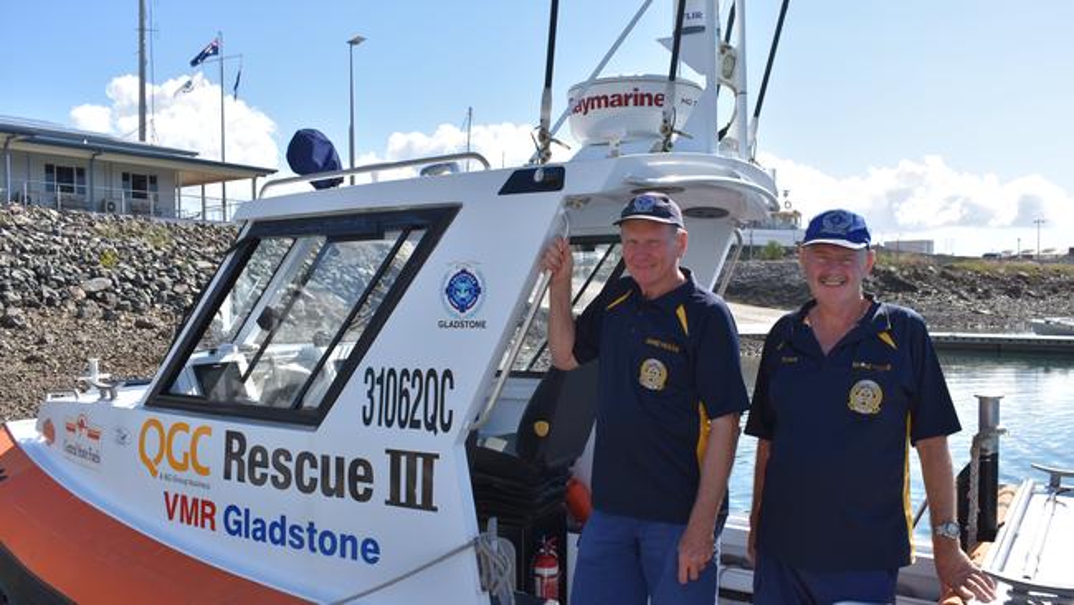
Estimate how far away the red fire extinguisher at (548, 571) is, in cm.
313.1
